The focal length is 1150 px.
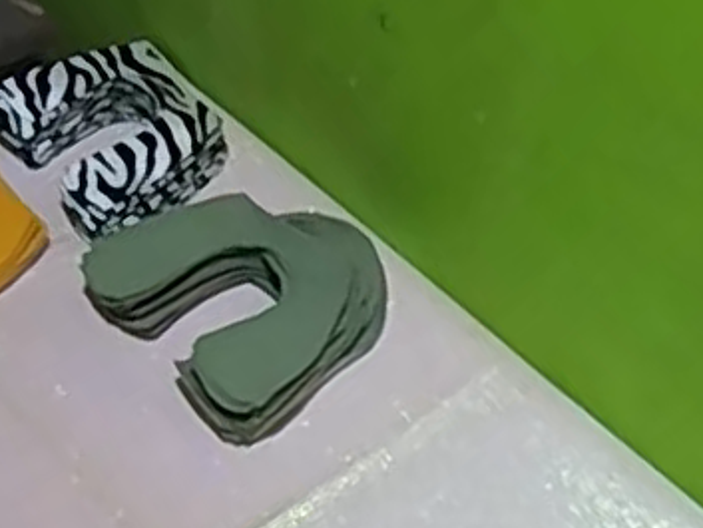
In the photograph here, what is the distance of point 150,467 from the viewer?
70.5cm

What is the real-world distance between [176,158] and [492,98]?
0.231 metres

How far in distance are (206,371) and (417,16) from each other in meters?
0.252

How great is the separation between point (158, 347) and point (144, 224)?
0.087m

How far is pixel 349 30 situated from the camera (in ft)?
2.596

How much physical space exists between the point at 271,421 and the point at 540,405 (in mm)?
169

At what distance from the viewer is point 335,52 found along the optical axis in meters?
0.809

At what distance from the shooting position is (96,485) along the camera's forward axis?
690 millimetres

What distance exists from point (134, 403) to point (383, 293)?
0.183 m

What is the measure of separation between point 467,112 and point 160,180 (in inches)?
8.70

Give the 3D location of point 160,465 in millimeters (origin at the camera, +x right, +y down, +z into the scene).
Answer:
(-119, 125, 707)

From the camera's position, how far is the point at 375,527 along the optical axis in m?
0.682

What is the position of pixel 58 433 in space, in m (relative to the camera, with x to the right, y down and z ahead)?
(-0.186, 0.108, 0.714)

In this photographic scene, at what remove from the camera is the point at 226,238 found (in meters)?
0.780

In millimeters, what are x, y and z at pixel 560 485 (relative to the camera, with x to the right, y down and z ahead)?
(119, 130, 709)

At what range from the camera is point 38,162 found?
856 millimetres

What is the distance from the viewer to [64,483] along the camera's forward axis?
0.688 m

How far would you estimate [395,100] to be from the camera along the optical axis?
2.561 feet
